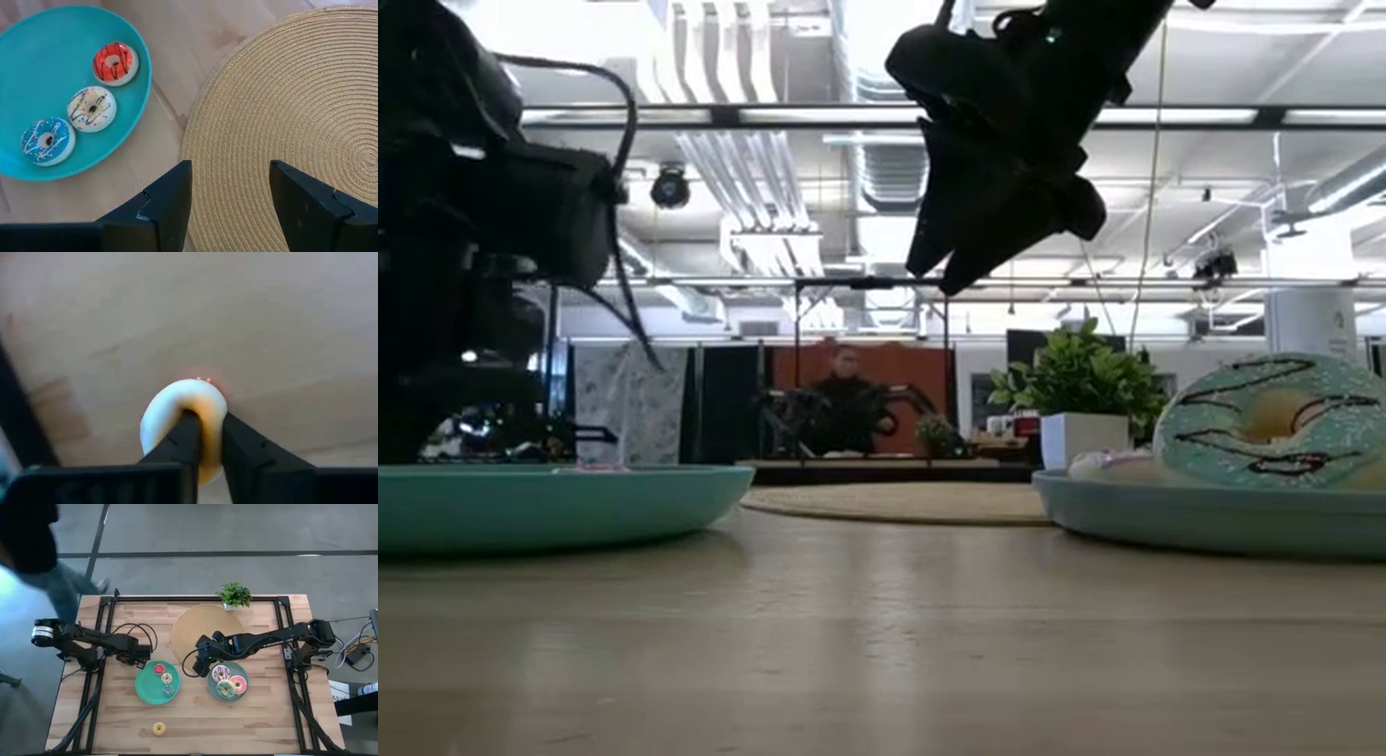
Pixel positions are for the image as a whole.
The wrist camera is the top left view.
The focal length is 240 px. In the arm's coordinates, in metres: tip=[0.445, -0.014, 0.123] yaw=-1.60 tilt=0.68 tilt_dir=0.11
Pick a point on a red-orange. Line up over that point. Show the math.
Red-orange: pixel (115, 63)
Going straight down, the gripper lands at: (239, 194)
Gap right in the picture ≈ -0.125 m
Gap up in the picture ≈ 0.132 m
Picture right, in the arm's axes = (cos(yaw), sin(yaw)) = (cos(-1.60), sin(-1.60)) = (-0.029, -1.000)
Picture up, in the arm's axes = (-sin(yaw), cos(yaw)) = (1.000, -0.029)
Move = gap right × picture right + gap up × picture up = -0.125 × (-0.029, -1.000) + 0.132 × (1.000, -0.029) = (0.136, 0.121) m
Target = tip + move = (0.445, -0.014) + (0.136, 0.121) = (0.581, 0.107) m
Length of the move = √(0.136² + 0.121²) = 0.182 m
Lined up to begin with (within 0.02 m)? 0.182 ≥ 0.02, so no
